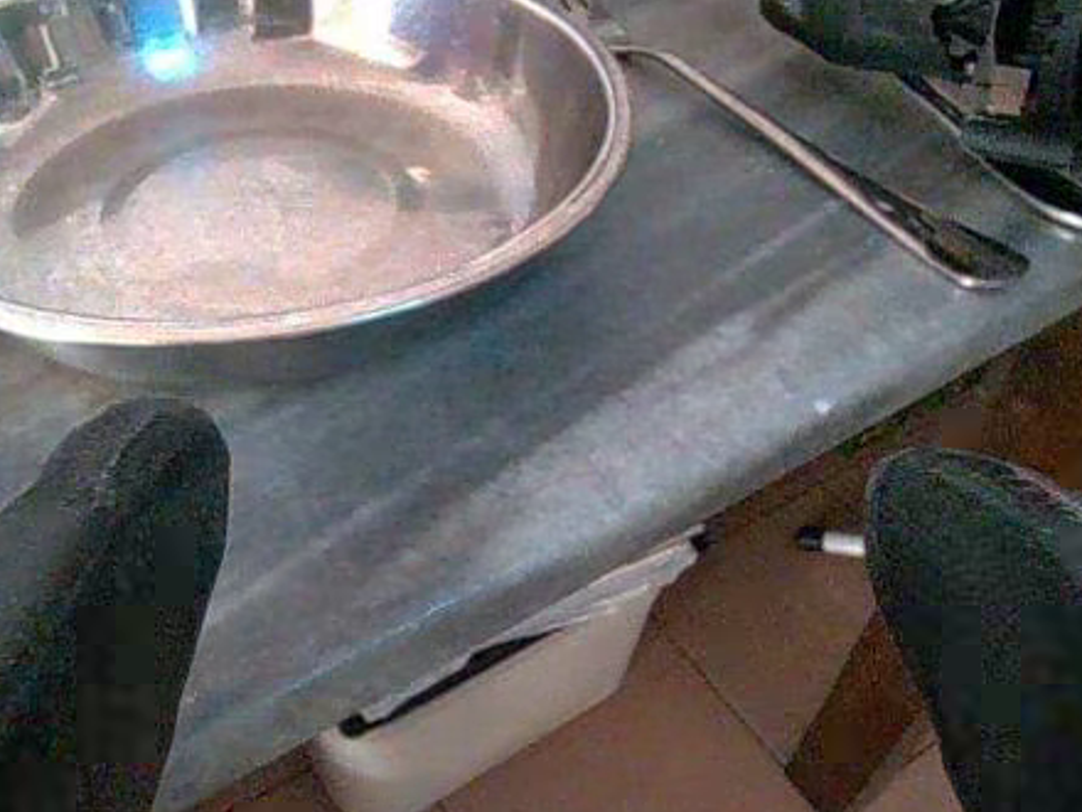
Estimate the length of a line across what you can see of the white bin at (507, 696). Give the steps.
Physical size ~ 27.5 cm
Opposite edges: (330, 795), (646, 619)
Size in the image = sqrt((646 - 330)**2 + (795 - 619)**2) = 362 px
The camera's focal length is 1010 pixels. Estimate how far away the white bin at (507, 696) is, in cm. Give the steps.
Depth = focal length * physical size / size in the image = 1010 * 27.5 / 362 = 76.7 cm
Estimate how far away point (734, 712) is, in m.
0.875
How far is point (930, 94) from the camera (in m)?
0.268
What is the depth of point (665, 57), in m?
0.287
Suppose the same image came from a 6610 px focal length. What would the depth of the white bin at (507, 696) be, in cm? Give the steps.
Depth = focal length * physical size / size in the image = 6610 * 27.5 / 362 = 502.1 cm
